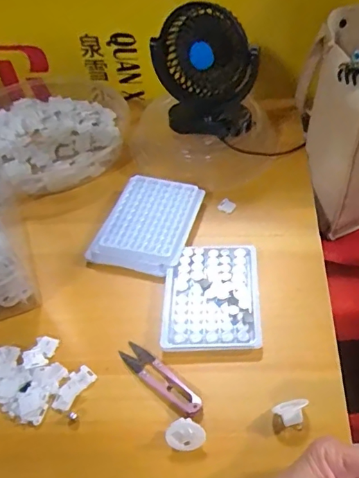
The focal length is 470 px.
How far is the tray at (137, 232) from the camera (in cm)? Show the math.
Edge pixels: (163, 179), (127, 269)
Real size ≈ 11.2 cm
Size in the image = sqrt((163 - 127)^2 + (269 - 179)^2) = 97 px
Depth = focal length * real size / size in the image = 470 * 11.2 / 97 = 54.3 cm
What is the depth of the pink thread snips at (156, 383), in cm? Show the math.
Edge pixels: (128, 343), (202, 409)
Real size ≈ 9.3 cm
Size in the image = sqrt((202 - 128)^2 + (409 - 343)^2) = 99 px
Depth = focal length * real size / size in the image = 470 * 9.3 / 99 = 44.2 cm
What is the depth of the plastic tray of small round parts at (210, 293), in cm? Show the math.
Edge pixels: (210, 246), (210, 351)
Real size ≈ 10.9 cm
Size in the image = 351 - 246 = 105 px
Depth = focal length * real size / size in the image = 470 * 10.9 / 105 = 48.8 cm
